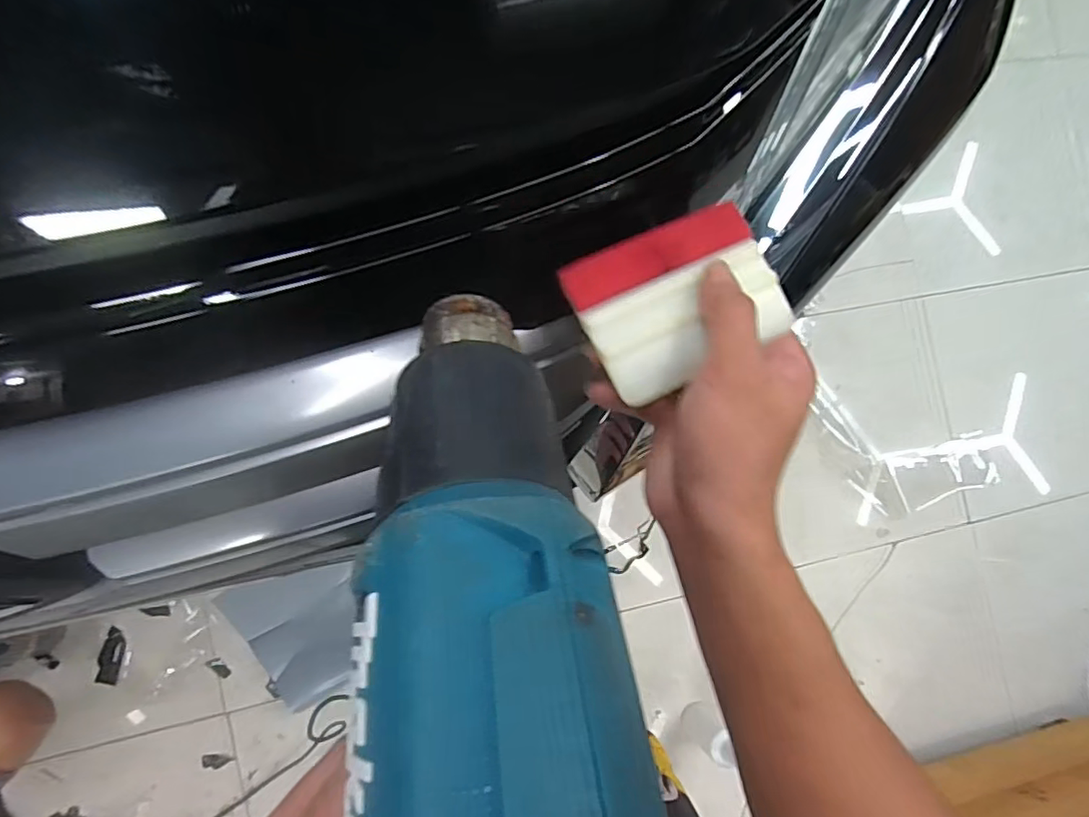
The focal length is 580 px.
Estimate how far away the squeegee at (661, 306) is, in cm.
28.2
